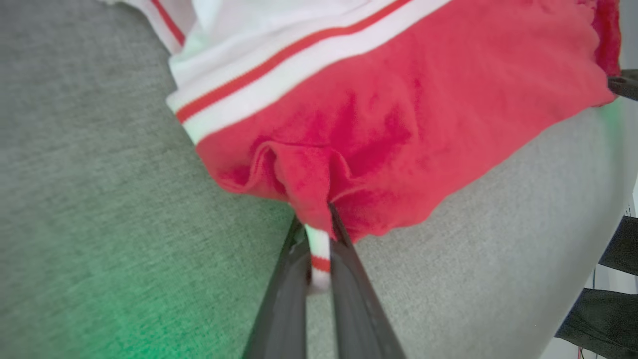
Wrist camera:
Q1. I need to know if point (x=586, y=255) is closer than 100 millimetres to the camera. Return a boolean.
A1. False

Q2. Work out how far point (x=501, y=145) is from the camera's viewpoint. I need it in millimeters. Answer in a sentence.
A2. Point (x=501, y=145) sits about 169 millimetres away.

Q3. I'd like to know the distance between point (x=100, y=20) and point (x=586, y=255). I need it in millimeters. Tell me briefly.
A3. ~402 millimetres

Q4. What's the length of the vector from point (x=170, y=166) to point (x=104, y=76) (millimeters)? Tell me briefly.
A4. Best guess: 38 millimetres.

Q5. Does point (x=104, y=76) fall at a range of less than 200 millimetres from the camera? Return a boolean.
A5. True

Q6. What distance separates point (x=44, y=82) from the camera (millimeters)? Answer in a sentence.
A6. Its depth is about 78 millimetres.

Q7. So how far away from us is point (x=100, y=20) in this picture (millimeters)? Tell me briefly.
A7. Somewhere near 85 millimetres.

